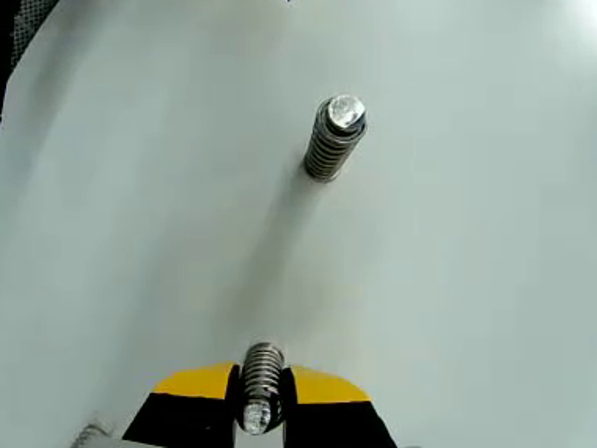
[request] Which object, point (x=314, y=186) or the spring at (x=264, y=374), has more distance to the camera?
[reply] point (x=314, y=186)
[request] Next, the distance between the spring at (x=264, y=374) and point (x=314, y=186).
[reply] ~0.085 m
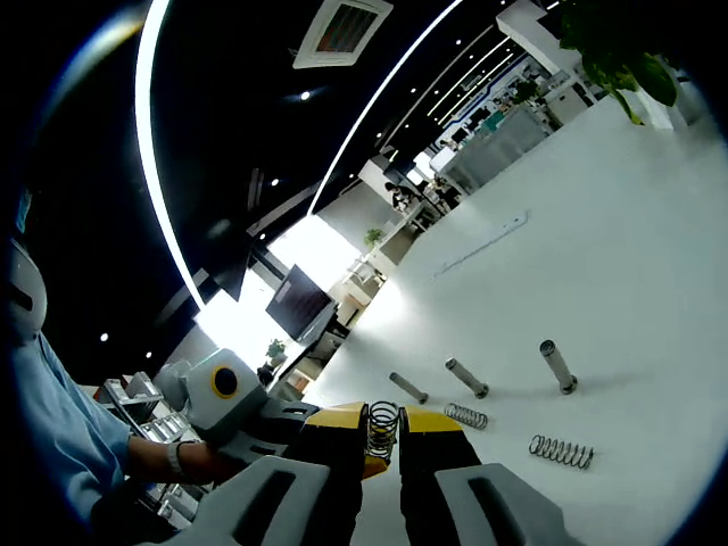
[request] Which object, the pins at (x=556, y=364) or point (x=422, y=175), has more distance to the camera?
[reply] point (x=422, y=175)
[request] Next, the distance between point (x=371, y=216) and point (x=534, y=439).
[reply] ~5.583 m
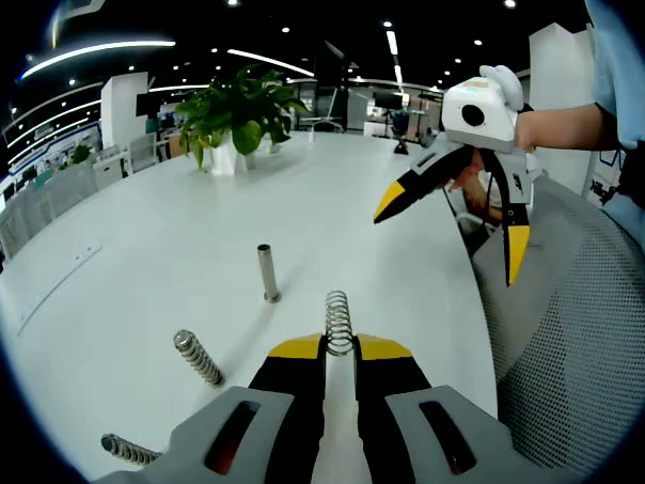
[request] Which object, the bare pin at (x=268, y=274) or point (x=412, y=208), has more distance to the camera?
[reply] point (x=412, y=208)
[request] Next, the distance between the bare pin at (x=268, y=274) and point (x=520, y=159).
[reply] ~0.261 m
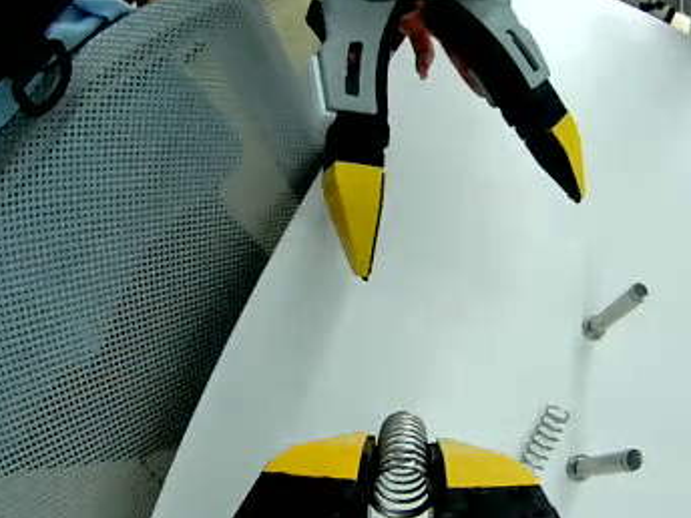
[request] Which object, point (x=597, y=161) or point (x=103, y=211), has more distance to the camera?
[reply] point (x=597, y=161)
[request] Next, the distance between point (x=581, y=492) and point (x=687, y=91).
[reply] ~0.504 m
